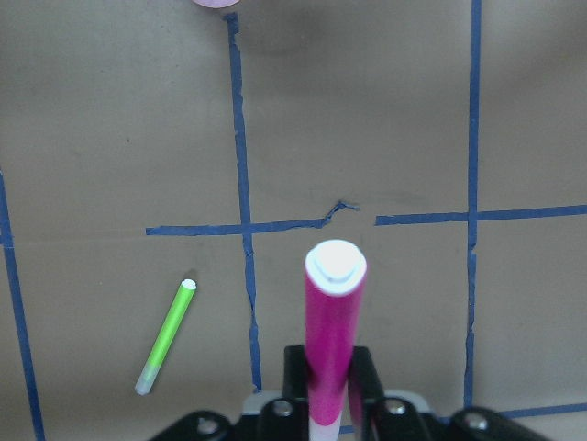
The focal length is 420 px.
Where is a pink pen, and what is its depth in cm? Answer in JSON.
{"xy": [335, 264], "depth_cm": 10.9}
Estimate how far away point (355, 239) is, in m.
0.445
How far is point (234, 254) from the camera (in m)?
0.439
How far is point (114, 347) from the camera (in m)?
0.447
